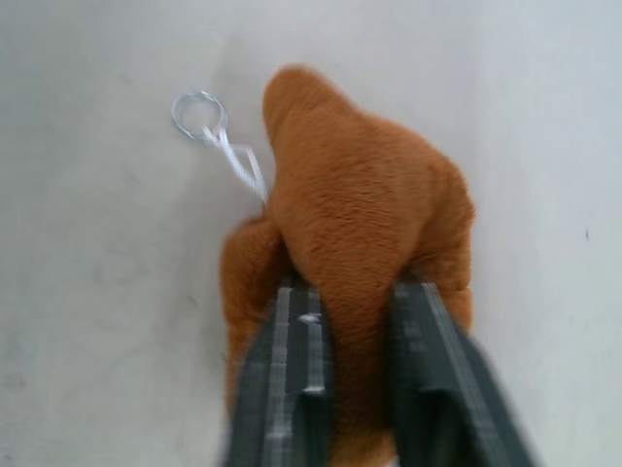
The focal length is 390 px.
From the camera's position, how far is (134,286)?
10.8cm

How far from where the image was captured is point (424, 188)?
87 millimetres

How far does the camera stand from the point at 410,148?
8.8 centimetres

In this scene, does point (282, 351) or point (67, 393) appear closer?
point (282, 351)

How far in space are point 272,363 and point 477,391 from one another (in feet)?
0.105

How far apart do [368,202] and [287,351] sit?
0.034 m

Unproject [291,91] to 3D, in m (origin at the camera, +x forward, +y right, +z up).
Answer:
(0.101, -0.004, 0.037)

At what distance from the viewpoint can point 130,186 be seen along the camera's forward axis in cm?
11.6

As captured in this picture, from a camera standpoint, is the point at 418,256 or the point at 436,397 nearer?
the point at 436,397

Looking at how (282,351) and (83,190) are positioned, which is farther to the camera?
(83,190)

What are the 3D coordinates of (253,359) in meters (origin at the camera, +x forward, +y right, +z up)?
(0.062, -0.009, -0.020)

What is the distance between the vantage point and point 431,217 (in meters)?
0.090

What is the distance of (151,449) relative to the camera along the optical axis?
9.8 centimetres

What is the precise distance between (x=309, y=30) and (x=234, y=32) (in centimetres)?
2.9

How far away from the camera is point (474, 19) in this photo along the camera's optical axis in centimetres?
17.0

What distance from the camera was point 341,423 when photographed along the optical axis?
0.071 metres

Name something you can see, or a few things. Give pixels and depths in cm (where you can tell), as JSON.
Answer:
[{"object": "small metal ring", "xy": [197, 115]}, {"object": "orange-brown plush toy", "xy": [359, 253], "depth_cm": 7.5}]
